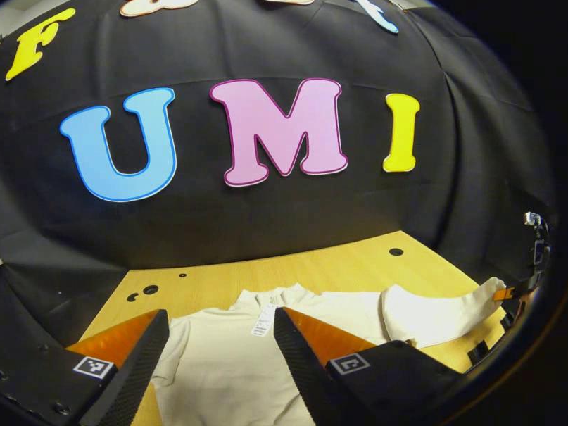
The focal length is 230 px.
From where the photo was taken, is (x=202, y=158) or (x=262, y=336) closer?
(x=262, y=336)

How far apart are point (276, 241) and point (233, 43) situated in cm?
67.0

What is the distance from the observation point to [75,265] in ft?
1.747

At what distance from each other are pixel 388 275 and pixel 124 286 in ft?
2.766

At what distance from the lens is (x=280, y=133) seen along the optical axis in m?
0.538

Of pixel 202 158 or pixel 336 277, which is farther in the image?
pixel 336 277

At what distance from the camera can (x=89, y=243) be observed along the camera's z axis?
0.523 meters

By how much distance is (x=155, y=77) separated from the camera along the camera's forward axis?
392 millimetres

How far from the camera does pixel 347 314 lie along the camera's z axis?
1.516 ft

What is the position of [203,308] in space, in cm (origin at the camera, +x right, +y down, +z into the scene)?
(-19.8, 28.9, 51.9)

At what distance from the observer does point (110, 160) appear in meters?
0.437

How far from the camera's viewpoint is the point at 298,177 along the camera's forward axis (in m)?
0.617

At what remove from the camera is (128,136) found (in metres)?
0.432

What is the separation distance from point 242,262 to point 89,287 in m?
0.610

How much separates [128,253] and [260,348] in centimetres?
54.8

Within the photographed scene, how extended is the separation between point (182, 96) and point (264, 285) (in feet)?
2.014

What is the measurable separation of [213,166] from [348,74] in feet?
1.647

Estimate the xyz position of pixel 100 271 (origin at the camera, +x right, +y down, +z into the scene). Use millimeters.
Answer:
(-663, 261, 604)

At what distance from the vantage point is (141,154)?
0.463m

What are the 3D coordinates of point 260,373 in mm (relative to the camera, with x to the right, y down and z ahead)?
(-13, 310, 295)

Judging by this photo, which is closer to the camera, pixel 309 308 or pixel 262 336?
pixel 262 336
